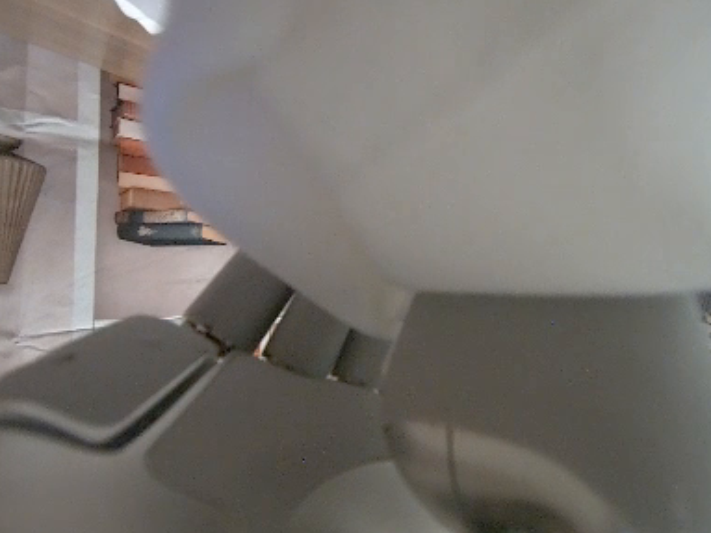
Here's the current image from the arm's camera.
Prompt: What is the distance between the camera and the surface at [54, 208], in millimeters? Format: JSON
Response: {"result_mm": 470}

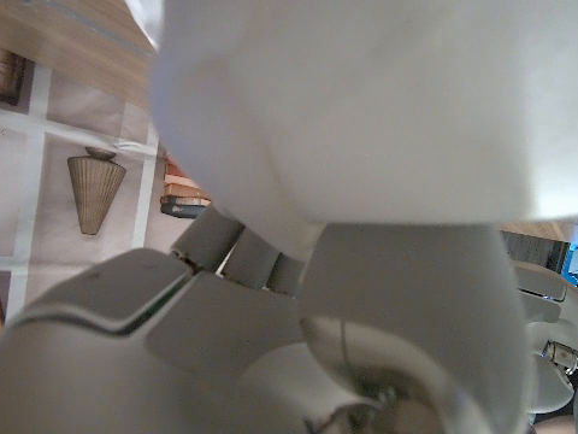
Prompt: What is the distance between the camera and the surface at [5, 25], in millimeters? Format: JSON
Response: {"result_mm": 321}

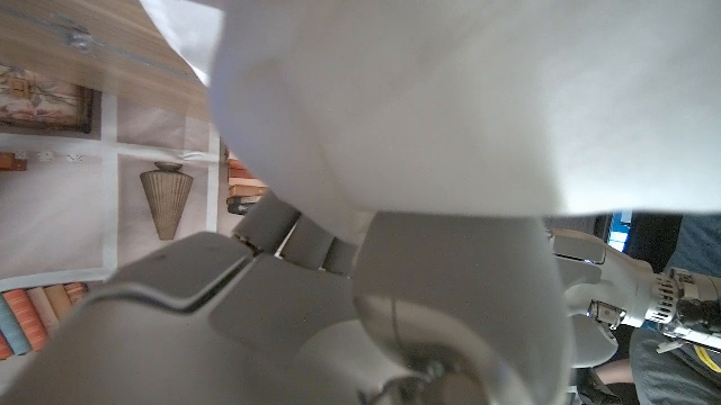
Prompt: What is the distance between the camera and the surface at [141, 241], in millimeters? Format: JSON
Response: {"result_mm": 458}

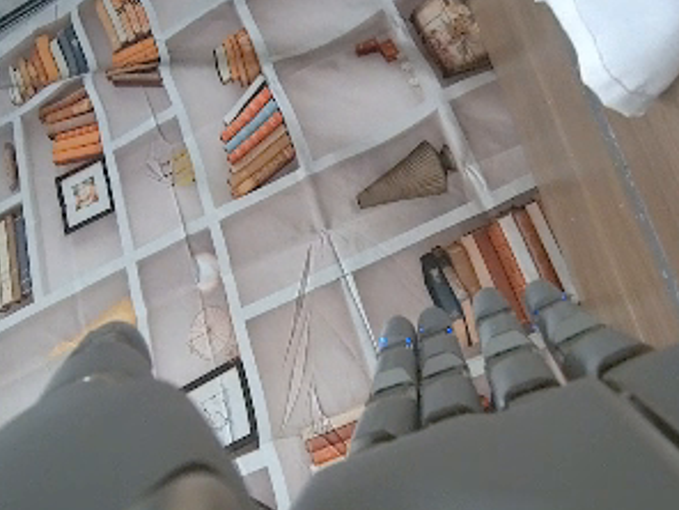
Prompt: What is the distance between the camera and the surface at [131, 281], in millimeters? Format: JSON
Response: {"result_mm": 769}

